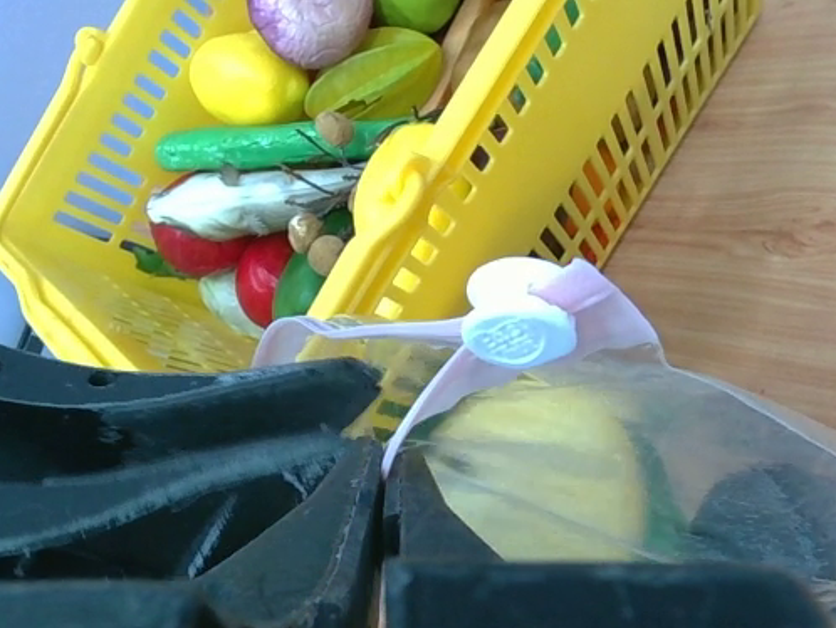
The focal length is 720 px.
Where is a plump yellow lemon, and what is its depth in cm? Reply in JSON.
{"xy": [247, 86], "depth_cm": 46.8}
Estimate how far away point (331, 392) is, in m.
0.194
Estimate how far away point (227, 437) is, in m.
0.204
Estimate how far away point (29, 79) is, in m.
0.782
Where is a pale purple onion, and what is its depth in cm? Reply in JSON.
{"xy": [311, 4], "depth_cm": 42.4}
